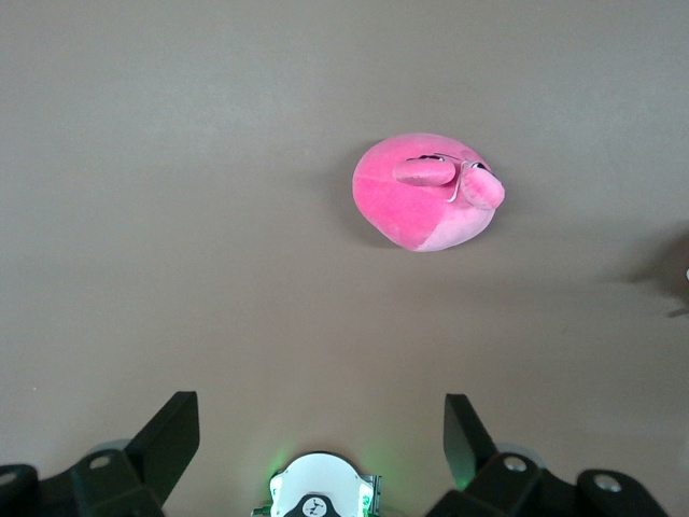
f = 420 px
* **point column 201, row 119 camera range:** 602 mm
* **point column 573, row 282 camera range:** 617 mm
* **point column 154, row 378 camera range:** 708 mm
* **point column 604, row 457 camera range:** 678 mm
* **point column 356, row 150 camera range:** 597 mm
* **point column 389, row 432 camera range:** 697 mm
